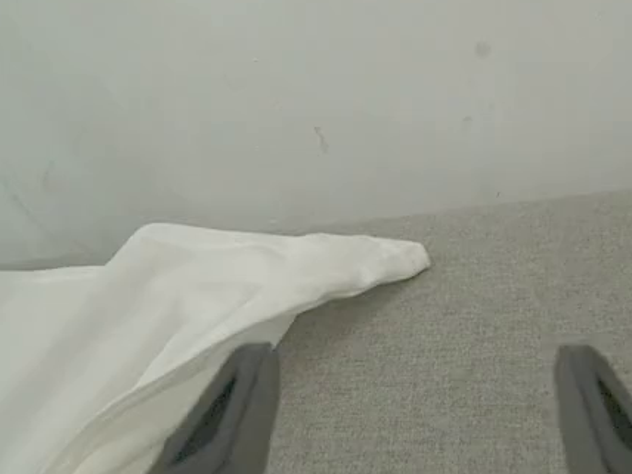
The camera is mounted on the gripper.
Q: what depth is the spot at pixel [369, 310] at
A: about 32 cm
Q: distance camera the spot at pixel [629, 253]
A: about 30 cm
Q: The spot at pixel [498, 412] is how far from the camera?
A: about 24 cm
